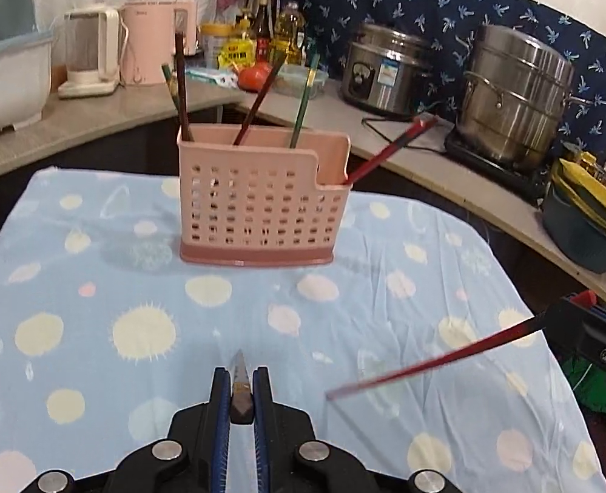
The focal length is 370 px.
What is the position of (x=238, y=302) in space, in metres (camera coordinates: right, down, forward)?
(-0.066, 0.058, 0.379)

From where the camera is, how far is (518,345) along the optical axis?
0.40 meters

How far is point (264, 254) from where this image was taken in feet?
1.41

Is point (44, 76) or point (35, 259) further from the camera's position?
point (44, 76)

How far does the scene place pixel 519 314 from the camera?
1.464 ft

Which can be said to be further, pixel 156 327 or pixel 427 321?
pixel 427 321

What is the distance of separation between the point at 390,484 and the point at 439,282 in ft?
1.42

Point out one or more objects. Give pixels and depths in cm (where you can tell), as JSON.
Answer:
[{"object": "pink perforated utensil holder", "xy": [262, 203], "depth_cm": 38.6}, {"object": "brown chopstick", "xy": [241, 391]}, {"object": "steel steamer pot", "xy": [517, 93], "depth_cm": 70.5}, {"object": "red chopstick", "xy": [481, 345]}, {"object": "rice cooker", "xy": [386, 69], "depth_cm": 93.4}, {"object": "dotted blue tablecloth", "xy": [95, 373], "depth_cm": 27.2}]

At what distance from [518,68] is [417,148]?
329mm

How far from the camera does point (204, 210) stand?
1.258 ft

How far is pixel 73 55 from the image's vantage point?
73.9 centimetres

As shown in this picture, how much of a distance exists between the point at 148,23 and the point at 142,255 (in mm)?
676

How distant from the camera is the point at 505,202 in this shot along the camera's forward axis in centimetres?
74.3

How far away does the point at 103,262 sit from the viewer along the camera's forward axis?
37.9cm

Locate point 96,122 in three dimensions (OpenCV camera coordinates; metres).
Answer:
(-0.368, -0.239, 0.585)

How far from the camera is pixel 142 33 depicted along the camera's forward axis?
2.453 ft

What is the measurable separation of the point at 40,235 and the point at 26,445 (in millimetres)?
280

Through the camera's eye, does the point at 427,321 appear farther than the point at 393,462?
Yes
